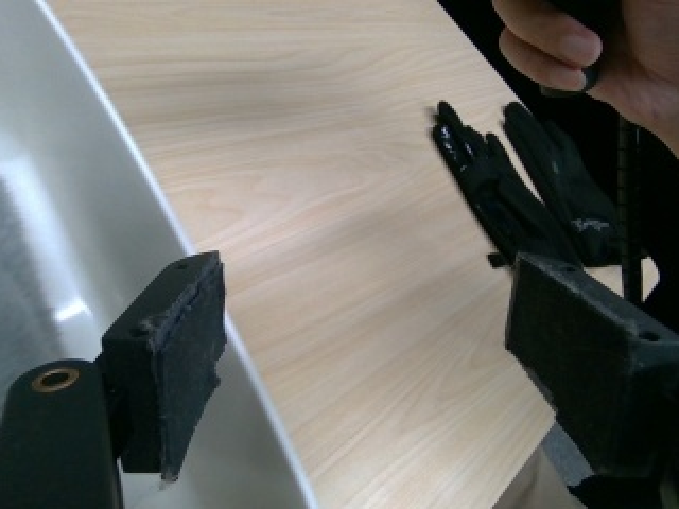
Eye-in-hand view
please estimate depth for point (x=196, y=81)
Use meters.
~0.337 meters.

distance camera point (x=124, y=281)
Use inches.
~8.3 inches.

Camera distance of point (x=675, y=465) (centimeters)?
~6.9 centimeters.

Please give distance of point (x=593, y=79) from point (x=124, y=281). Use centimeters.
~23.3 centimeters.

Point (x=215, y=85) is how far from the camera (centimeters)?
~34.4 centimeters.

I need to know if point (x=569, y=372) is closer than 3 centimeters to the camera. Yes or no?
No.

